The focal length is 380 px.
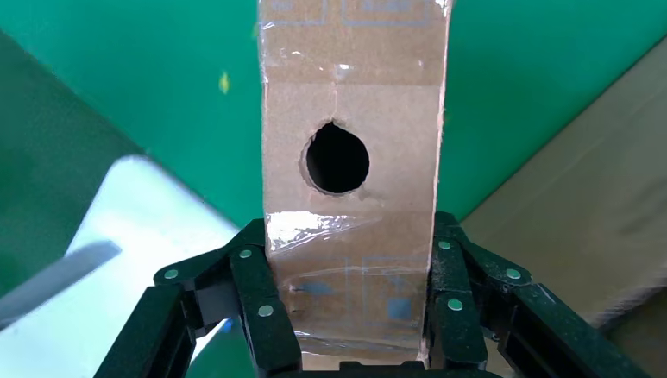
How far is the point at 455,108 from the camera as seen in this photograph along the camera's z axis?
329mm

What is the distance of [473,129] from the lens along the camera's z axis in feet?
1.088

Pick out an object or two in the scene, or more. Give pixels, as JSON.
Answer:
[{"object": "box", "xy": [352, 240]}]

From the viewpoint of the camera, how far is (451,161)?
1.130 ft

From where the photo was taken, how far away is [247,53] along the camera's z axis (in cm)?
35.7

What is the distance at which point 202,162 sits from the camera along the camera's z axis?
0.404 meters

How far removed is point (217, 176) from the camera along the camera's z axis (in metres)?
0.405
